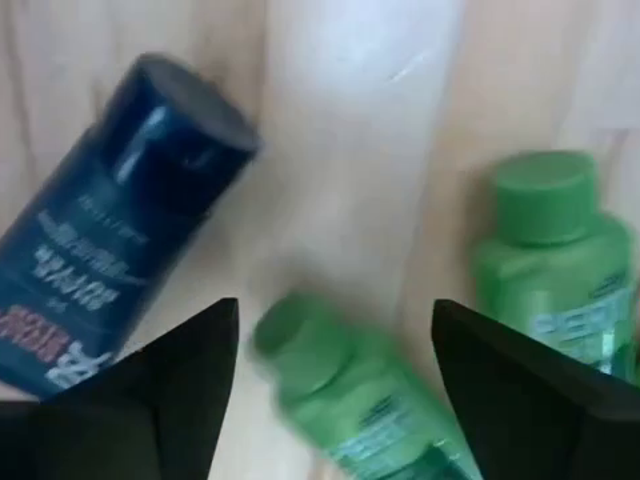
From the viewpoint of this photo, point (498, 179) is 5 inches away.
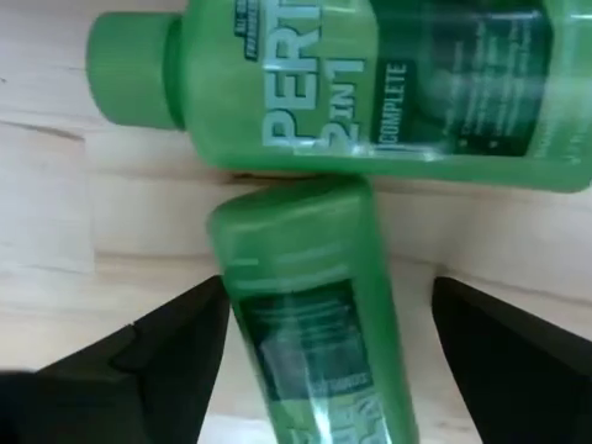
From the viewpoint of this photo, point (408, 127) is 3 inches away.
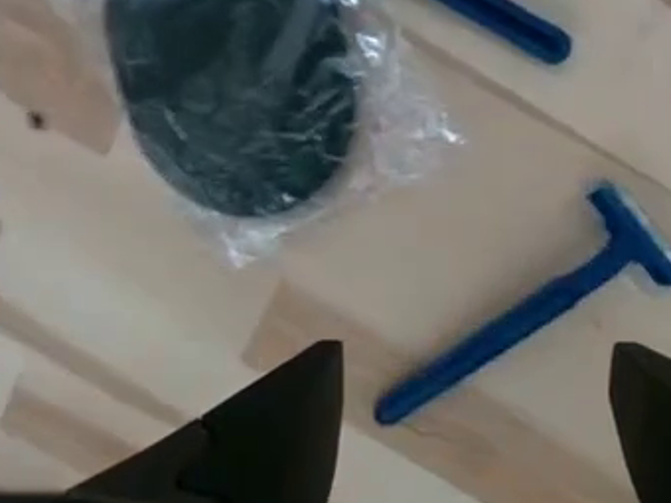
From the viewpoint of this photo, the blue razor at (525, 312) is 8 inches away.
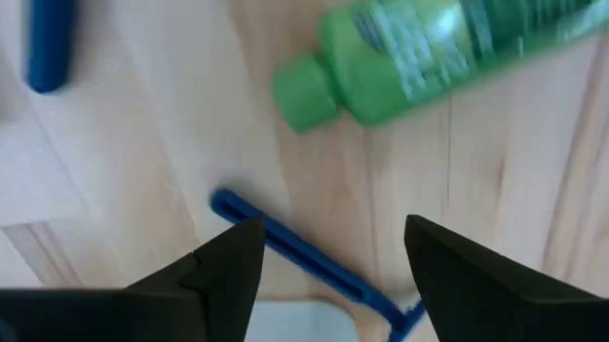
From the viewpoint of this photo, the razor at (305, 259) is 6 inches away.
